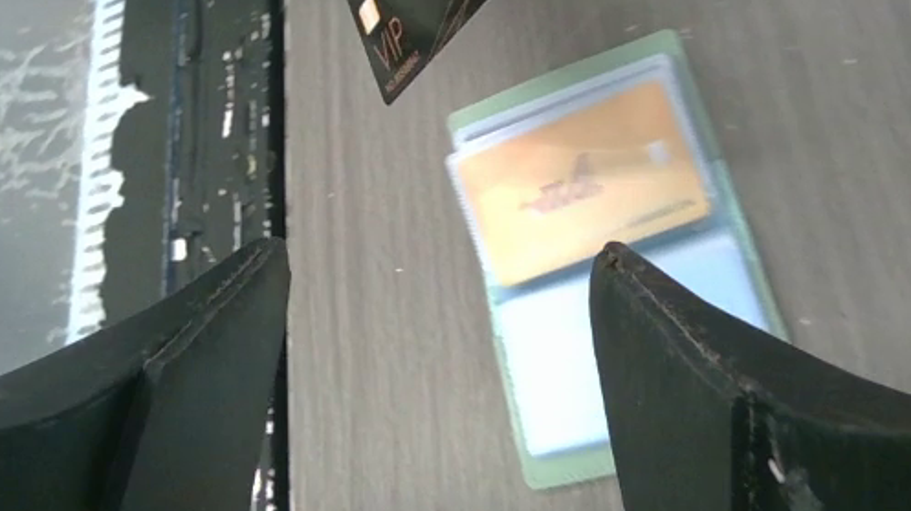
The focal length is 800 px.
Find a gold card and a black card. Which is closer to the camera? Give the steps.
Gold card: pixel (591, 182), depth ≈ 30.3 cm
Black card: pixel (417, 2), depth ≈ 20.2 cm
Compare the depths: 20.2 < 30.3
Closer to the camera: black card
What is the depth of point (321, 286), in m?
0.36
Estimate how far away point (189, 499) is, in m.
0.10
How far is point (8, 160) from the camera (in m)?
0.47
